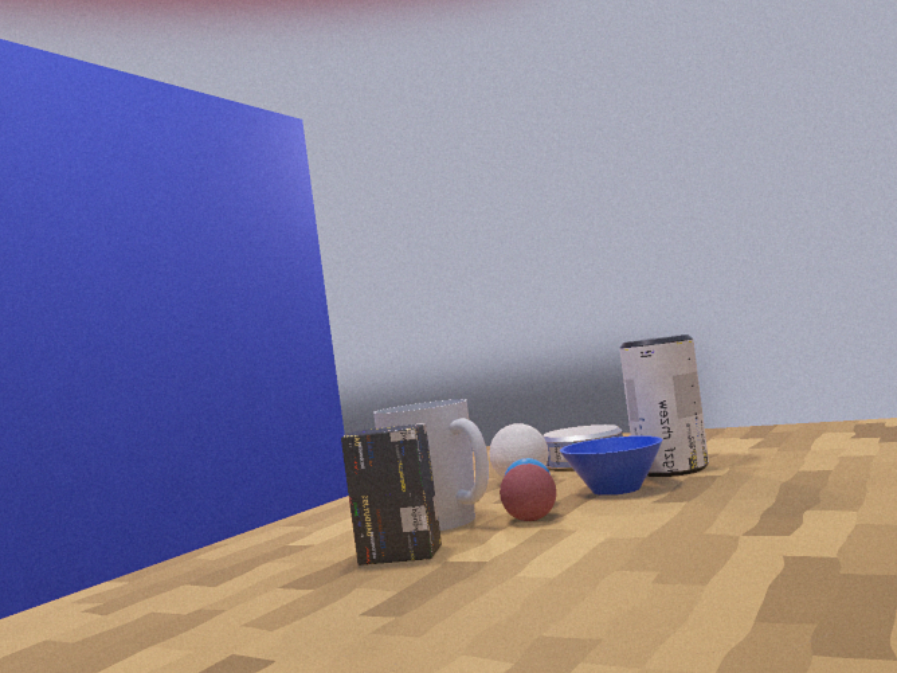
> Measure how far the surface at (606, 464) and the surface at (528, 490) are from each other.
Around 87 mm.
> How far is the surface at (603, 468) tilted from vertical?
Around 31 degrees.
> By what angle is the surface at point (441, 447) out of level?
Around 88 degrees.
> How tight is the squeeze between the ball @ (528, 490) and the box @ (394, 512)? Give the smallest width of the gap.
Around 57 mm.
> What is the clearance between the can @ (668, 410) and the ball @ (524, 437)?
Around 80 mm.
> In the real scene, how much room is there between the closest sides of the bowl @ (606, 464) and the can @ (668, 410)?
Around 6 mm.
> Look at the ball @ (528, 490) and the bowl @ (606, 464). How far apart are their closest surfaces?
Around 43 mm.
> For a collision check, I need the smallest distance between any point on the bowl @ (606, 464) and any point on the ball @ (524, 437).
Around 47 mm.
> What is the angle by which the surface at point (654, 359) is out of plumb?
Around 0 degrees.
